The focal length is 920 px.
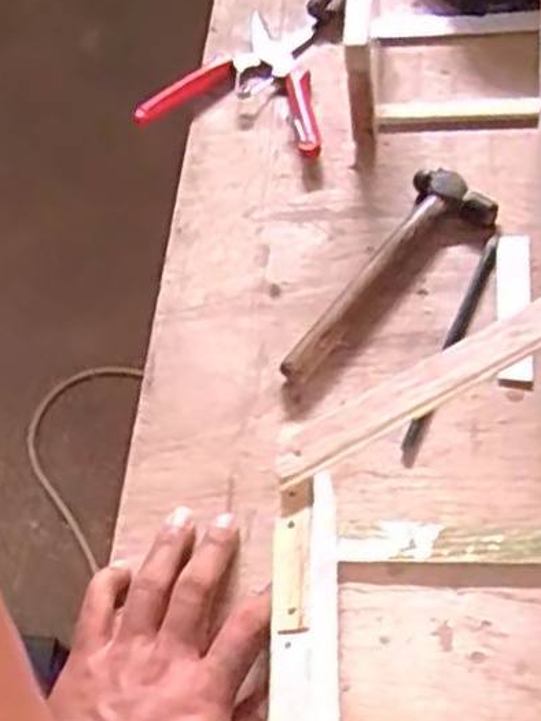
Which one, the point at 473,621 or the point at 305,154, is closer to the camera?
the point at 473,621

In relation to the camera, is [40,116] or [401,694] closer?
[401,694]

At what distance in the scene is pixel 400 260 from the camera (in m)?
0.59

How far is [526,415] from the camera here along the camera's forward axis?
524mm

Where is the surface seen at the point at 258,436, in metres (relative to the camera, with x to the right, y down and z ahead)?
(-0.006, 0.044, 0.542)

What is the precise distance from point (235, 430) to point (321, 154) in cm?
22.7

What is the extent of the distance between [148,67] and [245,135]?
1.53 m

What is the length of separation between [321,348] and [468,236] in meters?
0.13

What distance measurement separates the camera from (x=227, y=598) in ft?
1.64

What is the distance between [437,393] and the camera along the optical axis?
0.42 m

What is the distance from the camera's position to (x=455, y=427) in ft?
1.73

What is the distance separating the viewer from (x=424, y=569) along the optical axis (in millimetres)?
487

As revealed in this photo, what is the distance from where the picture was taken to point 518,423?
1.705 feet

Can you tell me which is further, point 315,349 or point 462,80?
point 462,80

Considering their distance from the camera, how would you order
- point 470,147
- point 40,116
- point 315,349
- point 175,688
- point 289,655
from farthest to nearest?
point 40,116 > point 470,147 > point 315,349 > point 175,688 > point 289,655

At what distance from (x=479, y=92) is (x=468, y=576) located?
362 millimetres

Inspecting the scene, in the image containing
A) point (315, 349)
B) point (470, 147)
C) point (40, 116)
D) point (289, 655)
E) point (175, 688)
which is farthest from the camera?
point (40, 116)

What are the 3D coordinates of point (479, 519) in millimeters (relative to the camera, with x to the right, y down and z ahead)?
(113, 86, 492)

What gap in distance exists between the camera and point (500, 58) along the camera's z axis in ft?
2.23

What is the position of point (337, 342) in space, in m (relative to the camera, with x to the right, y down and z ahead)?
(0.041, -0.011, 0.558)

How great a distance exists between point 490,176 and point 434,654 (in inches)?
12.90

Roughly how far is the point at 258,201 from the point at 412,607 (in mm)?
302

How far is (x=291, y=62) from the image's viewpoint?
2.325 ft
